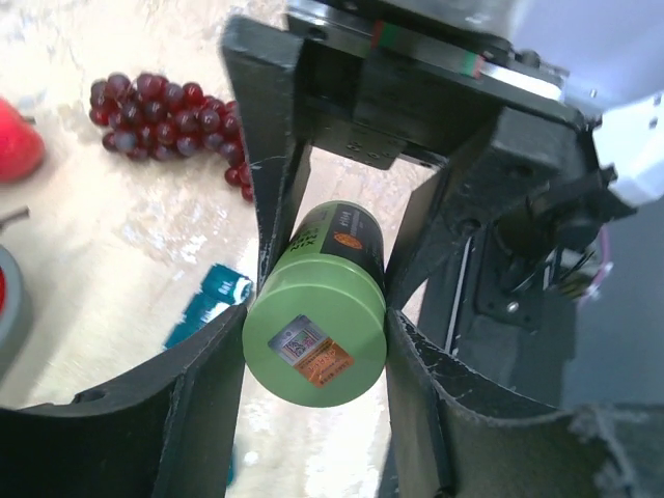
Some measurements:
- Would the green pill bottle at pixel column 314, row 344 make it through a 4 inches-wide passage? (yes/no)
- yes
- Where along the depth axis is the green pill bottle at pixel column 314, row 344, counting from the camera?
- 13.5 centimeters, roughly.
